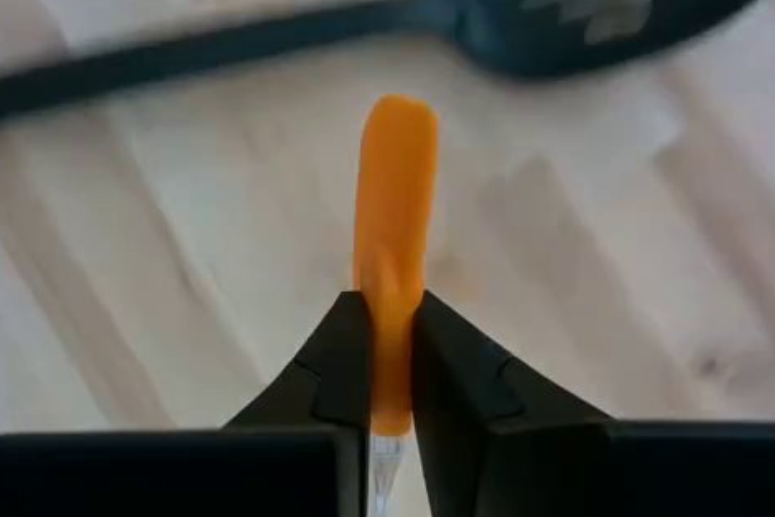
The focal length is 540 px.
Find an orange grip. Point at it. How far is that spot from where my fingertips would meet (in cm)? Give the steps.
Where the fingertips would meet: pixel (396, 319), depth ~ 10.9 cm
Orange grip: pixel (400, 139), depth ~ 9.3 cm
Forward = object depth - fingertip depth = 9.3 - 10.9 = -1.6 cm
Right of the fingertips ~ -0.1 cm
Down from the fingertips ~ -3.4 cm
Distance = sqrt(forward**2 + right**2 + down**2) = sqrt((-1.6)**2 + (-0.1)**2 + (-3.4)**2) = 3.8 cm
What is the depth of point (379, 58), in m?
0.196
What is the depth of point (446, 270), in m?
0.196
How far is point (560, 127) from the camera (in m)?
0.187
